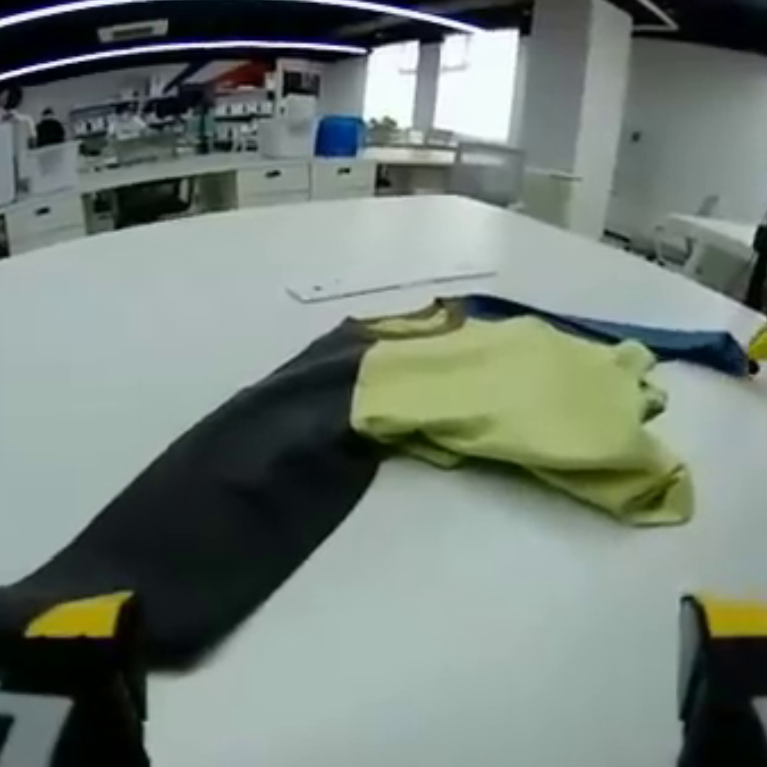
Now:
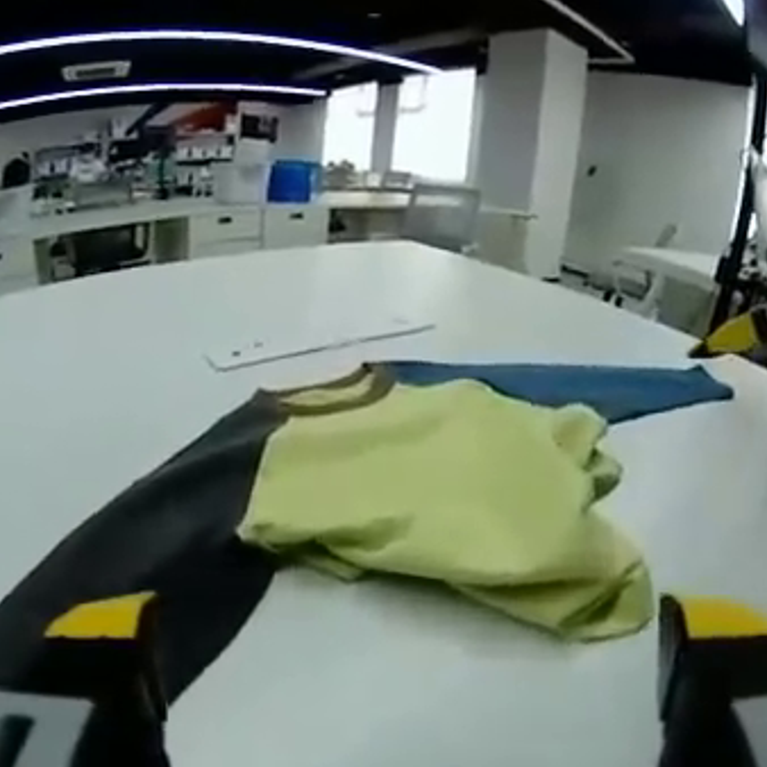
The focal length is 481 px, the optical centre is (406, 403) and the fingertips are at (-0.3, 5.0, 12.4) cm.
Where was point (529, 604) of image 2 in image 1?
[595, 488]
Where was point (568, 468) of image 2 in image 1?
[627, 384]
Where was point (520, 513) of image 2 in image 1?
[587, 417]
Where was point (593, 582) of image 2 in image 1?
[648, 473]
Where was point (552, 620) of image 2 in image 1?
[614, 503]
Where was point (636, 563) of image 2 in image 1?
[681, 466]
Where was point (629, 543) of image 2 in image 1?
[674, 455]
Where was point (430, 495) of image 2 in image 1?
[512, 400]
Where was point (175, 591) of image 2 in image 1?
[295, 476]
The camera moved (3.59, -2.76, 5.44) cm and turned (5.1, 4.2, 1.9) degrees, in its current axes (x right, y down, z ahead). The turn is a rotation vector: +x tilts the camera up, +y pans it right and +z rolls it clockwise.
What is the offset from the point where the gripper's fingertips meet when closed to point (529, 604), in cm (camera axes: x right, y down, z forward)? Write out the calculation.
Same point in image 1: (595, 488)
Lens distortion: too large to triangulate
Depth ≈ 22.1 cm
Right of the camera ≈ 6.2 cm
Down from the camera ≈ 10.1 cm
From the fingertips = (right, down, depth) - fingertips = (6.2, 10.1, 22.1) - (-0.3, 5.0, 12.4) = (6.5, 5.1, 9.7) cm
Would the fingertips close on that exact spot? no
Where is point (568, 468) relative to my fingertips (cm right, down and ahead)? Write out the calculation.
Same point in image 1: (627, 384)
Lens distortion: too large to triangulate
Depth ≈ 27.7 cm
Right of the camera ≈ 9.8 cm
Down from the camera ≈ 4.0 cm
From the fingertips = (right, down, depth) - fingertips = (9.8, 4.0, 27.7) - (-0.3, 5.0, 12.4) = (10.1, -1.0, 15.3) cm
Would the fingertips close on that exact spot? no
